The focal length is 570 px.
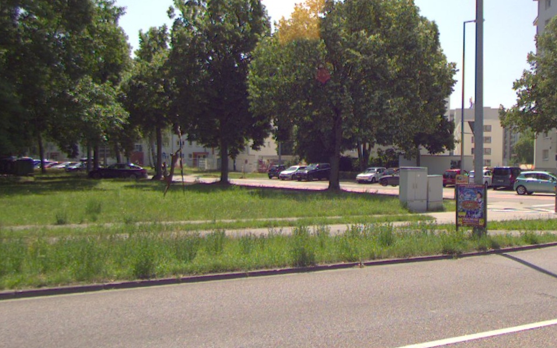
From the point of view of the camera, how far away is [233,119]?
3740cm

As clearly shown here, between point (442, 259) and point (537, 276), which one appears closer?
point (537, 276)

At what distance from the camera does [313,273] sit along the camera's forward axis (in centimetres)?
861

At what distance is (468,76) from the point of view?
472 inches

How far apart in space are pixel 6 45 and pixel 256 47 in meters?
18.4

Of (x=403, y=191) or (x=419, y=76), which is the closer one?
(x=403, y=191)

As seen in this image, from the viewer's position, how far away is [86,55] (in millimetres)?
47292

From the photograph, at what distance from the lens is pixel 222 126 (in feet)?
123

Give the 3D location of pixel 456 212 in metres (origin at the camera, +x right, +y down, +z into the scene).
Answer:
(3.86, 0.80, 12.17)

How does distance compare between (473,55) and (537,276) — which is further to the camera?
(473,55)

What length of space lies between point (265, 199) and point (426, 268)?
1346 centimetres

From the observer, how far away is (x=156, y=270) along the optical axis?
26.6ft

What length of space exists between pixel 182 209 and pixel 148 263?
32.0ft

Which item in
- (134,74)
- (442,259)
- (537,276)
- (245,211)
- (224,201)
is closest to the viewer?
(537,276)

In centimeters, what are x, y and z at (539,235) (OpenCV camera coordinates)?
(566, 127, 1201)

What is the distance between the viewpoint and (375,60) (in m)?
27.3

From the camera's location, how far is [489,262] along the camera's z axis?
9.29 m

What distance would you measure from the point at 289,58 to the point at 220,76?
7.11m

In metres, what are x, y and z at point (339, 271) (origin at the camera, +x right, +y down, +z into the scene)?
(0.90, 1.39, 8.45)

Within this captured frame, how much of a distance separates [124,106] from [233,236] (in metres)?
36.3

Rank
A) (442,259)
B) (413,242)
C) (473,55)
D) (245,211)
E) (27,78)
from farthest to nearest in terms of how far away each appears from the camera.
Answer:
(27,78), (245,211), (473,55), (413,242), (442,259)

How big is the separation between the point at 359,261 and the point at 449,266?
147 cm

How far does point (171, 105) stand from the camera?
44350mm
